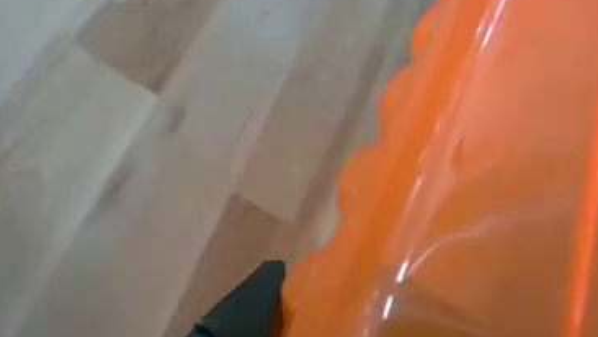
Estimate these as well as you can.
The real-world distance between the surface at x=263, y=272 and the surface at x=54, y=167 is approximately 12.1 cm.
In camera coordinates, the surface at x=263, y=272 has a depth of 9.9 cm.
From where the picture was taken, the surface at x=373, y=105 is about 27.6 cm away.
The distance of the surface at x=373, y=105 from the surface at x=111, y=134 is about 13.4 cm.
The distance from the camera to the surface at x=309, y=98 is 25.6 cm.
From the viewpoint of this photo, the surface at x=111, y=134 is 20.1 cm away.
The direct distance between the surface at x=185, y=5 and the surface at x=201, y=133 works out to 6.1 cm.
